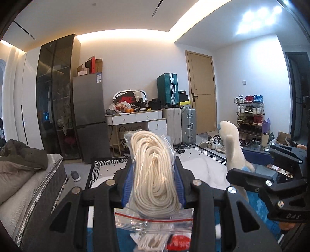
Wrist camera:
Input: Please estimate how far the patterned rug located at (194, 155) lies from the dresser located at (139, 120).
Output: 1.02 m
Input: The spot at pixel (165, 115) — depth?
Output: 2.03 m
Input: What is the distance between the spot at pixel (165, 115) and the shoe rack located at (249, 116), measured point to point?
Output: 1.81 m
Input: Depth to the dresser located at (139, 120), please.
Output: 1.88 m
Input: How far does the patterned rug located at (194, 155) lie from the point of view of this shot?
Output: 1.79 m
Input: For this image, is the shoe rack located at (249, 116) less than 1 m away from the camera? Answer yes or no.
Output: no
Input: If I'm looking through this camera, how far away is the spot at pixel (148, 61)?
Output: 2.11 m
